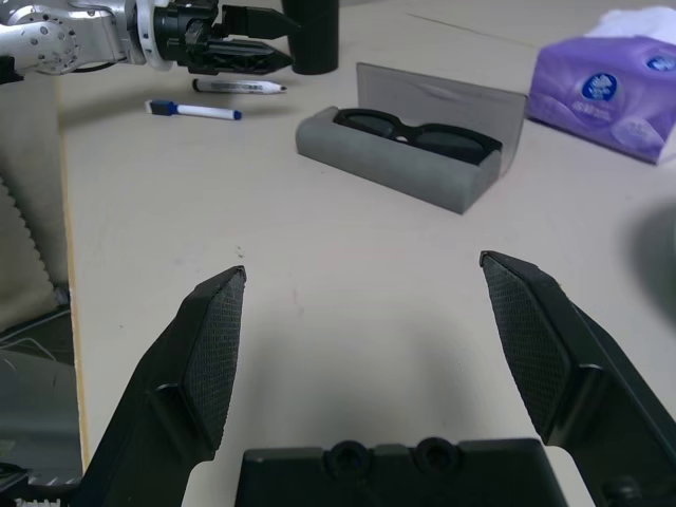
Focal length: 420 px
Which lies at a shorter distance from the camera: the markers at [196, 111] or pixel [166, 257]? pixel [166, 257]
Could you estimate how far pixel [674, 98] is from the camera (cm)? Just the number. 28.8
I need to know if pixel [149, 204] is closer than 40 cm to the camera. yes
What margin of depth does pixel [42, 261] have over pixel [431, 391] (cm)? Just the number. 103.1
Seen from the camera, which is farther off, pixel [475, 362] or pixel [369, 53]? pixel [369, 53]
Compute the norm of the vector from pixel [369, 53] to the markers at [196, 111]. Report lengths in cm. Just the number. 27.9
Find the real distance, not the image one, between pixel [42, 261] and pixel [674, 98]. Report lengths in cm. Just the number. 144.0
